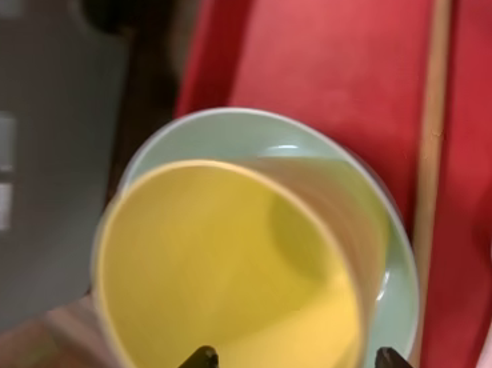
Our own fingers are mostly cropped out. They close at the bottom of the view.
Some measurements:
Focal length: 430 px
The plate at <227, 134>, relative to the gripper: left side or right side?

Left.

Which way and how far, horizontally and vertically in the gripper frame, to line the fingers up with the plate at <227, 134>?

Left 0.9 in, up 1.3 in.

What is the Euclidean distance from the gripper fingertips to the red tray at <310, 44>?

Approximately 4.9 in.

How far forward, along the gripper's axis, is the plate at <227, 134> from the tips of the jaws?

Approximately 2.8 in.

